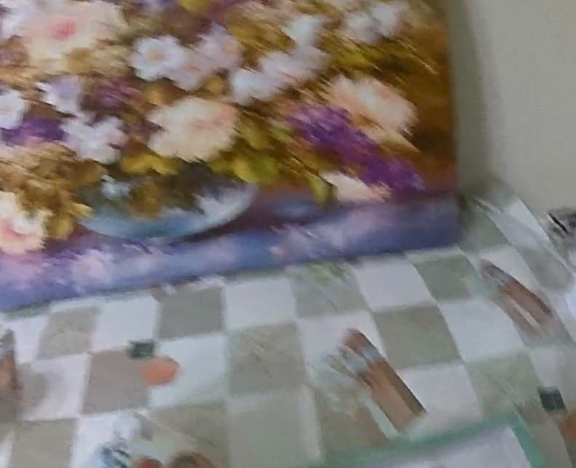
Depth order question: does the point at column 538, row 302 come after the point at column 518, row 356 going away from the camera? yes
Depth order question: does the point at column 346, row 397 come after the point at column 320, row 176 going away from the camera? no
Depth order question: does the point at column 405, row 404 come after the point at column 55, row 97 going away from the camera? no
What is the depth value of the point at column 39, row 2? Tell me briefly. Approximately 319 millimeters.
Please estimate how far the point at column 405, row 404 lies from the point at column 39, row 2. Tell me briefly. Roughly 448 millimeters in a straight line.
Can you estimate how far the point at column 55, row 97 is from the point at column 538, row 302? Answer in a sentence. My estimate is 478 millimeters.
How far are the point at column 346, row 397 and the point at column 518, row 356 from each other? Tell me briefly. Best guess: 154 millimeters.
